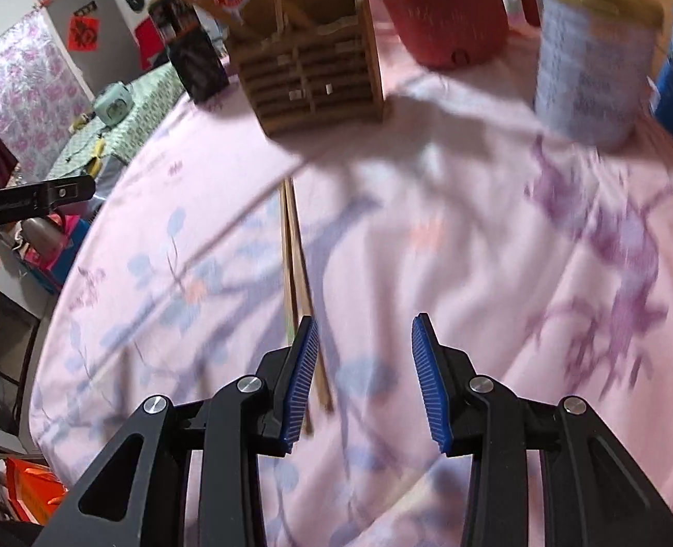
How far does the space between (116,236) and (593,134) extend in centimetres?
56.2

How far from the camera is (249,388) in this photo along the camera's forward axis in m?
0.081

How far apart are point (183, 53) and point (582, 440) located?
618 mm

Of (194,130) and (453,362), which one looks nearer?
(453,362)

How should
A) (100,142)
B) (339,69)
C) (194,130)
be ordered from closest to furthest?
(339,69), (194,130), (100,142)

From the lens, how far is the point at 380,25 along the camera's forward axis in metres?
0.412

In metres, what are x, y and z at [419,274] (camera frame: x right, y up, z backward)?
(0.058, -0.001, -0.218)

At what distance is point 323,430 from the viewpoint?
18.3 cm

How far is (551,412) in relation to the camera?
68 millimetres

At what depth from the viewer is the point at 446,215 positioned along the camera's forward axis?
0.236m

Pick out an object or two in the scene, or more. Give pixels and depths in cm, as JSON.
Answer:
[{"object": "chopsticks", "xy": [295, 264], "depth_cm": 25.0}, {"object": "cloth", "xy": [467, 244], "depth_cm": 22.0}, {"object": "holder", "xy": [311, 68], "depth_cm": 26.7}]

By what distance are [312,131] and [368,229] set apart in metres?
0.160

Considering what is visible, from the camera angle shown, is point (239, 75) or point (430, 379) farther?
point (239, 75)

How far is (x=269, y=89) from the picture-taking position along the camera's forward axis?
0.292 metres

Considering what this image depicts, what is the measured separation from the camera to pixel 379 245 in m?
0.239

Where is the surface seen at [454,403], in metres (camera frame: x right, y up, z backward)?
(0.030, -0.035, -0.076)

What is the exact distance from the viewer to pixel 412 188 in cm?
25.8

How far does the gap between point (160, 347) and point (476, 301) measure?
10.04 inches
